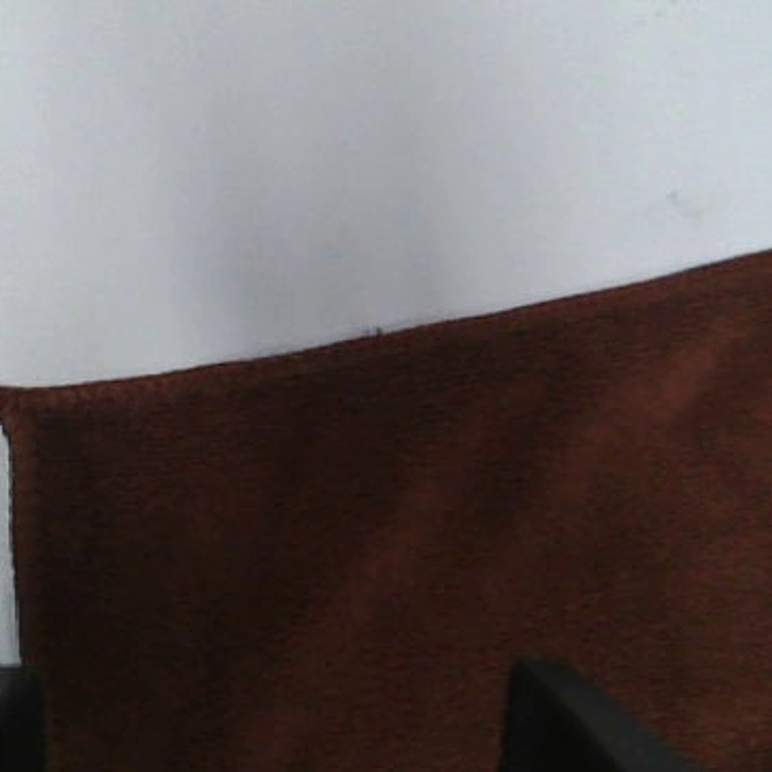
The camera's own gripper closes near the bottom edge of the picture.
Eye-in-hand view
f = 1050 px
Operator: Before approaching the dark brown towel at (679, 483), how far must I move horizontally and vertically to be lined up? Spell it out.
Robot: right: eight centimetres; up: zero centimetres
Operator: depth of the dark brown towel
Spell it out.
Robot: nineteen centimetres
